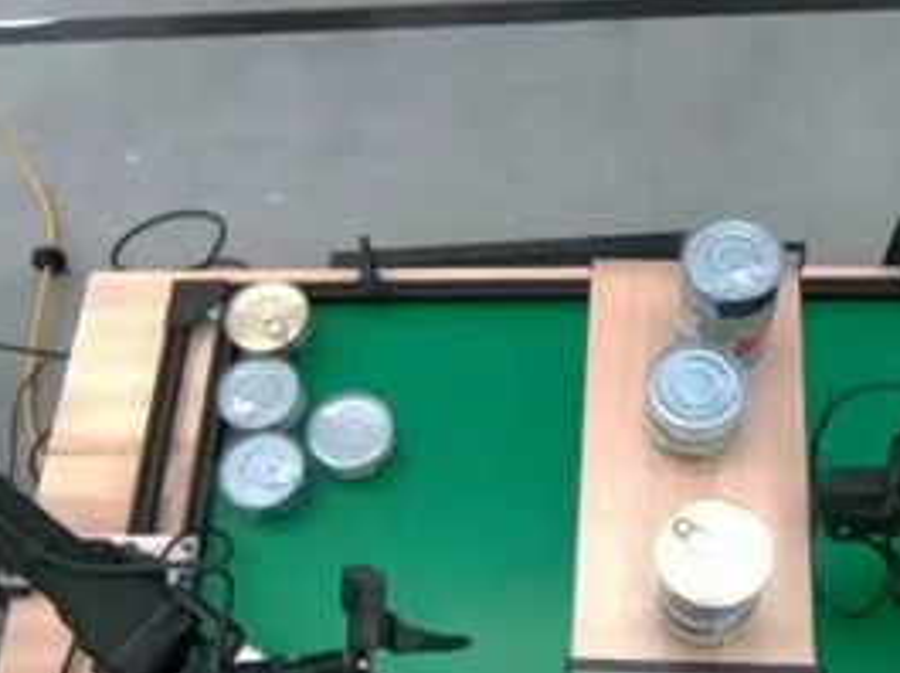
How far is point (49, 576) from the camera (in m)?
0.70
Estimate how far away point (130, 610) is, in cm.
71.3
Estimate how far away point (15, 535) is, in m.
0.70
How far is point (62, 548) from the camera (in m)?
0.71
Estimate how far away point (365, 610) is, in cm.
77.2
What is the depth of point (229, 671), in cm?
71.7
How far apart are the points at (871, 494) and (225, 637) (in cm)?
49.4
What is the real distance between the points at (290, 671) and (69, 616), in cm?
14.7
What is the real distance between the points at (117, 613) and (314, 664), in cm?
13.7
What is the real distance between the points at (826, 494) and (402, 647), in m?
0.36
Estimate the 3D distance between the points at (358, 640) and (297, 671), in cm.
5.1
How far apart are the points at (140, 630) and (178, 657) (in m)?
0.03
